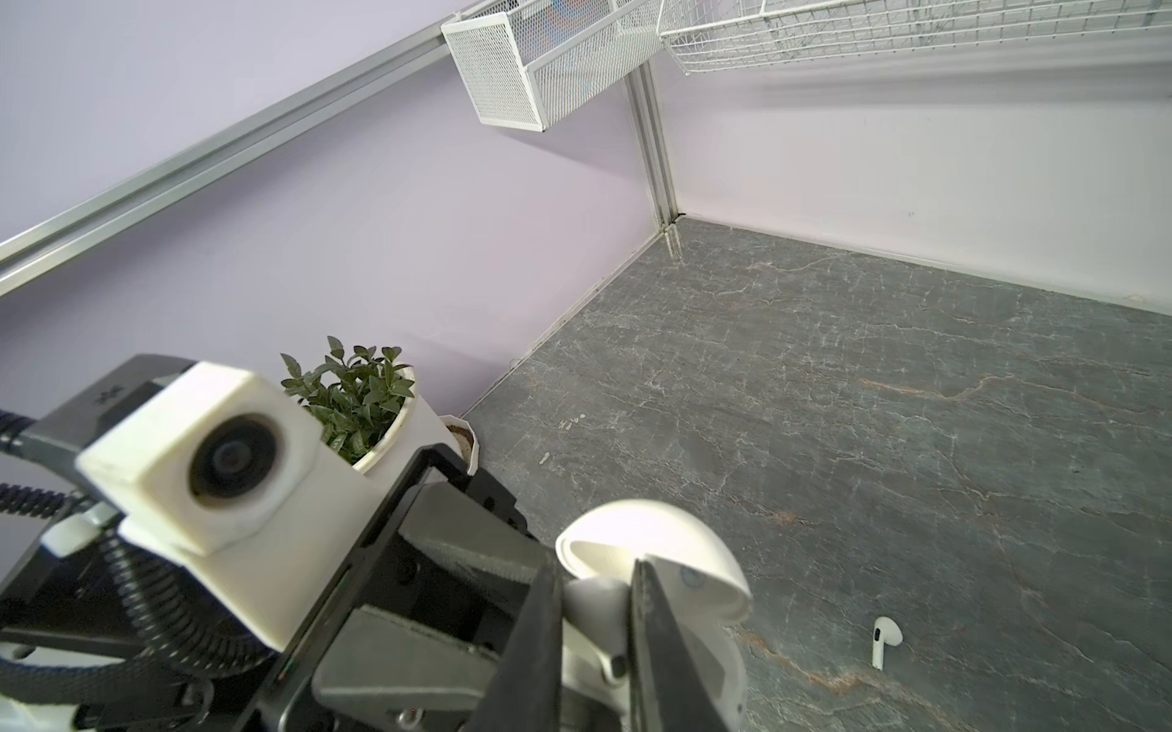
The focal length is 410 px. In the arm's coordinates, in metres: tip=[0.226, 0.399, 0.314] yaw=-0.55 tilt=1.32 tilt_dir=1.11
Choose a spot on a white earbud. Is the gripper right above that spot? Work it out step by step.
White earbud: at (596, 599)
Where the gripper would land: (593, 592)
Error right in the image ≈ 0.000 m
Error up in the image ≈ -0.002 m
Image right, in the arm's axes = (cos(yaw), sin(yaw)) = (cos(-0.55), sin(-0.55)) = (0.853, -0.523)
Image up, in the arm's axes = (-sin(yaw), cos(yaw)) = (0.523, 0.853)
Move = error right × image right + error up × image up = 0.000 × (0.853, -0.523) + (-0.002) × (0.523, 0.853) = (-0.001, -0.002) m
Target = tip + move = (0.226, 0.399) + (-0.001, -0.002) = (0.225, 0.397) m
Length of the move = √((-0.001)² + (-0.002)²) = 0.002 m
Lined up (within 0.02 m)? 0.002 < 0.02, so yes
